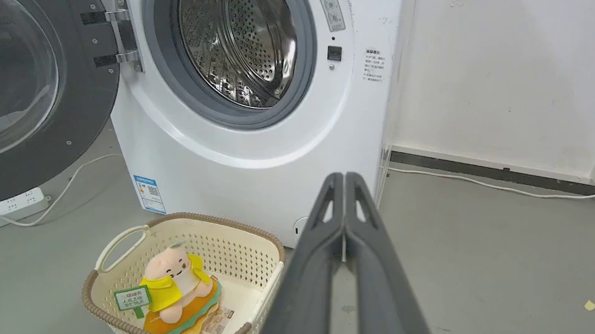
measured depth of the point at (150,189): 81.6 cm
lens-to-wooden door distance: not visible
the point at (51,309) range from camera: 66.3 cm
